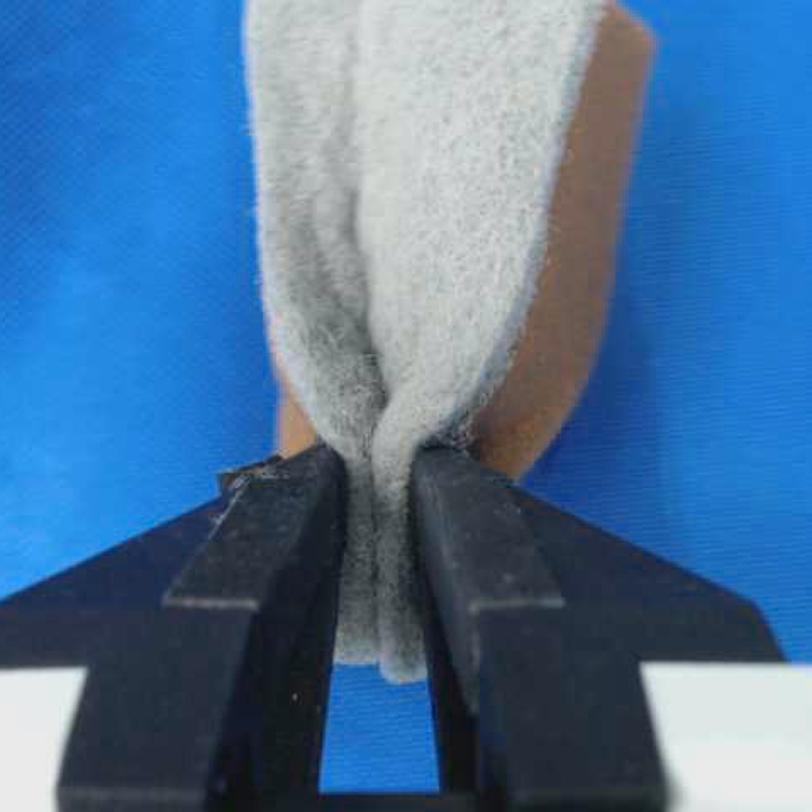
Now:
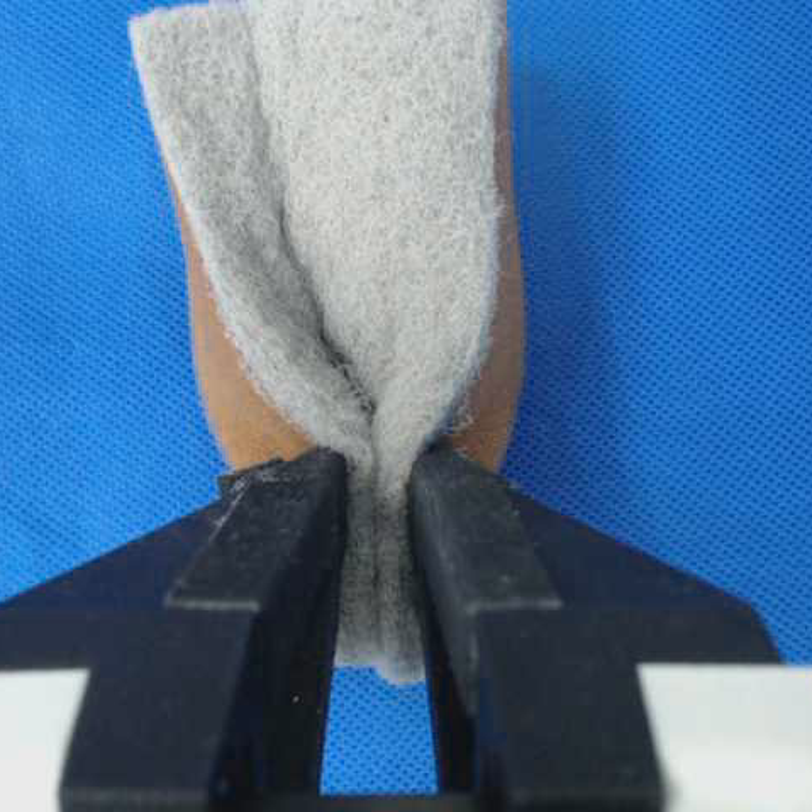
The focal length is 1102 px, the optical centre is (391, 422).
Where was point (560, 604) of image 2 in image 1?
on the gripper
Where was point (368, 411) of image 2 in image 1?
moved
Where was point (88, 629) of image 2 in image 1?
on the gripper
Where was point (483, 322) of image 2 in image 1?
moved
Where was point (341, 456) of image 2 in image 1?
moved
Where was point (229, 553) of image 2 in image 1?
on the gripper
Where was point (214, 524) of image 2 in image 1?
on the gripper
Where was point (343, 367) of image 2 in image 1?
moved
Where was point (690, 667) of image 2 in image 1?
on the gripper
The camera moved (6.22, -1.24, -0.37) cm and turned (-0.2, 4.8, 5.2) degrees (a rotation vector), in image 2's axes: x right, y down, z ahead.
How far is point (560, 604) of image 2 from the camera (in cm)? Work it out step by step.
In image 1: it moves with the camera, so can't triangulate
Estimated depth: about 8.6 cm
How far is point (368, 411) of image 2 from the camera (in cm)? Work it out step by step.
In image 1: it moved, so can't triangulate
Estimated depth: about 15.7 cm
